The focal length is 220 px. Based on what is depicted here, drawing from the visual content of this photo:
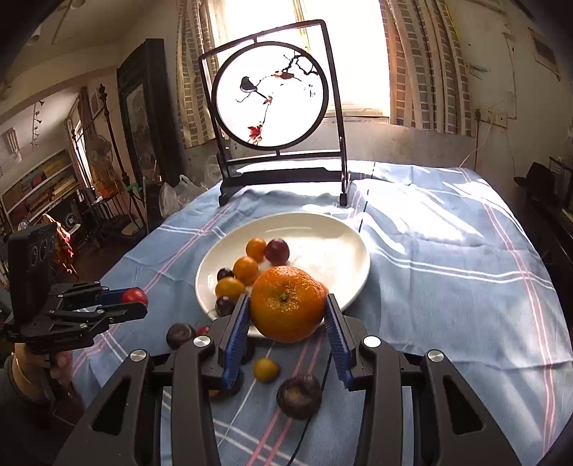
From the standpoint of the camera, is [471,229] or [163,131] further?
[163,131]

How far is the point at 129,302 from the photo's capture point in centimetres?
16.5

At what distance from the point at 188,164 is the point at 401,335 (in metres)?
1.82

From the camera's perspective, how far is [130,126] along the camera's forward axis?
1.34 meters

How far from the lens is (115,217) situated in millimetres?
2491

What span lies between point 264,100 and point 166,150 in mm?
1303

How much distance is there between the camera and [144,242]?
0.49 metres

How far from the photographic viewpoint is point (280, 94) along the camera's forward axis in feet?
1.47

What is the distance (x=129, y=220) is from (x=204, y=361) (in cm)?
298.2

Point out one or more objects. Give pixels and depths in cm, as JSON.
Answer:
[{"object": "small yellow fruit", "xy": [266, 370], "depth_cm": 19.5}]

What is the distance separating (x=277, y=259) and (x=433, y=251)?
0.26m

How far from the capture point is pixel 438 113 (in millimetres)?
677

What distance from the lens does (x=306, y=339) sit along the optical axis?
240 millimetres

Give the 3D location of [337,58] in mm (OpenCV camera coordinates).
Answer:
(265, -989, 843)

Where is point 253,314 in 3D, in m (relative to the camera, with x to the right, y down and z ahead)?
(-0.019, 0.038, 0.113)

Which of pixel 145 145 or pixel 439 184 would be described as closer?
pixel 439 184

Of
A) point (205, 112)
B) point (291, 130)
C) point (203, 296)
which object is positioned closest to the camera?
point (203, 296)

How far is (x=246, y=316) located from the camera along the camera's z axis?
10.8 cm
